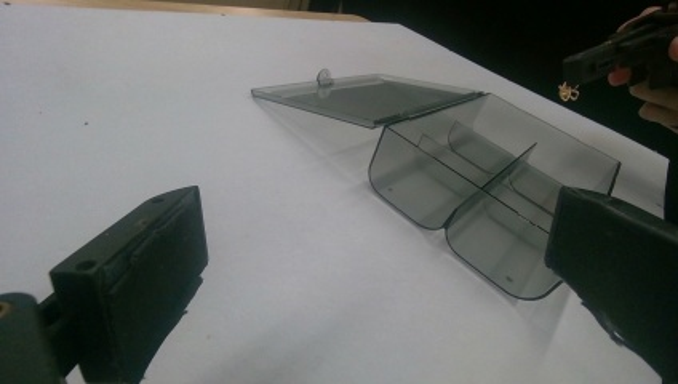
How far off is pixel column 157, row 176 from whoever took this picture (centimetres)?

Its depth is about 18.3 cm.

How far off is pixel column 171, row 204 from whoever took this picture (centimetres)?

Its depth is about 7.6 cm.

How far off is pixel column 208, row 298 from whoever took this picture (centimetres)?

Its depth is about 13.9 cm.

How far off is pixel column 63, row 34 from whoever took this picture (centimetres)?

Its depth is about 27.5 cm.

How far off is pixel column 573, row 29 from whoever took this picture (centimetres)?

Its depth is about 67.1 cm.

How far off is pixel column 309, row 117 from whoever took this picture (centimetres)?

Its depth is about 28.5 cm.

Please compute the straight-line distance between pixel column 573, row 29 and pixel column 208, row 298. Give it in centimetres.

About 81.9 cm apart.

